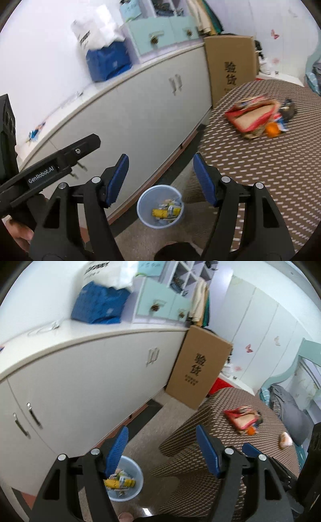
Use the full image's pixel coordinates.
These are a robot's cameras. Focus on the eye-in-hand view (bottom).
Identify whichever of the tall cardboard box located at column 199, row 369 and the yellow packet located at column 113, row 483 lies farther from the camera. tall cardboard box
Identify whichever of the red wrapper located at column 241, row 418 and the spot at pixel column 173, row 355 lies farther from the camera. spot at pixel column 173, row 355
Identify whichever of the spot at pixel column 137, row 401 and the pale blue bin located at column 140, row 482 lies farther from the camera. spot at pixel column 137, row 401
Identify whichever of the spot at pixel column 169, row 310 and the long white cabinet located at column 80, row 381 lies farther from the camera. spot at pixel column 169, row 310
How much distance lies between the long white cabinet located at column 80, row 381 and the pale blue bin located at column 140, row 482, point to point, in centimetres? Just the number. 52
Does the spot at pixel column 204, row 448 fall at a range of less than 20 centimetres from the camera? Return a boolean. true
